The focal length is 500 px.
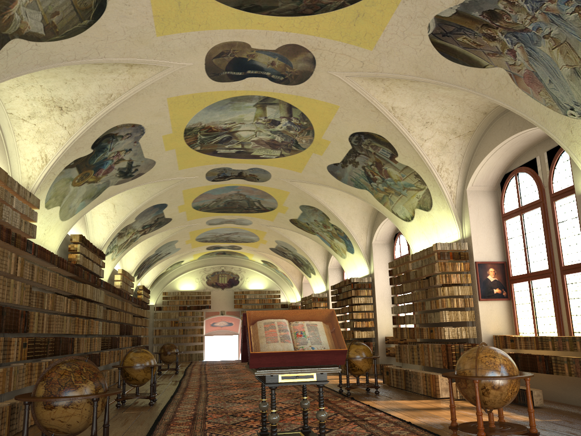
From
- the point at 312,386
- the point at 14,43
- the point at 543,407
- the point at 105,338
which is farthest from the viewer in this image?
the point at 105,338

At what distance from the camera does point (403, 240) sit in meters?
19.9

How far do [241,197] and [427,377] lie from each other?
11.9 m

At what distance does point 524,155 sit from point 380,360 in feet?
34.7

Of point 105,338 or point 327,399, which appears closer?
point 327,399

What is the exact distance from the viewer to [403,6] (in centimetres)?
877

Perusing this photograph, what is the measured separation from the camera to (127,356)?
1271 cm

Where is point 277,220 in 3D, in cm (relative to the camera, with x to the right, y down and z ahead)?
(-66, -37, 2485)

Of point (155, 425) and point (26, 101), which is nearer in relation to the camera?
point (155, 425)

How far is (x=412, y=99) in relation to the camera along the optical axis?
11755 millimetres

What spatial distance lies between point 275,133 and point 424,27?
6513 mm

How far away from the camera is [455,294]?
499 inches

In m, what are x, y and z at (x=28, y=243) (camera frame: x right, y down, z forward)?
(-5.65, 0.34, 10.85)

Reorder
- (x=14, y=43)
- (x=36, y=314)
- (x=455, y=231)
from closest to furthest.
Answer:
(x=14, y=43) → (x=36, y=314) → (x=455, y=231)

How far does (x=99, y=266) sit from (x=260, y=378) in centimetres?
1325

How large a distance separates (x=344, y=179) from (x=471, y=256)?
5.36 meters

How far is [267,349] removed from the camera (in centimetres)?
632

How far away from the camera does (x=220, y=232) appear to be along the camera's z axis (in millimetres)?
28939

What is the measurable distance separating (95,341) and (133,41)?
460 inches

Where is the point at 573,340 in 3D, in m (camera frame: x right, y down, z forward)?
(5.50, 2.18, 9.76)

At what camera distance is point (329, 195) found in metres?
19.6

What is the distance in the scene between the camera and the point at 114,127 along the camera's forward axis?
12.2 metres

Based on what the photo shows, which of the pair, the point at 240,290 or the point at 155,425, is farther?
the point at 240,290
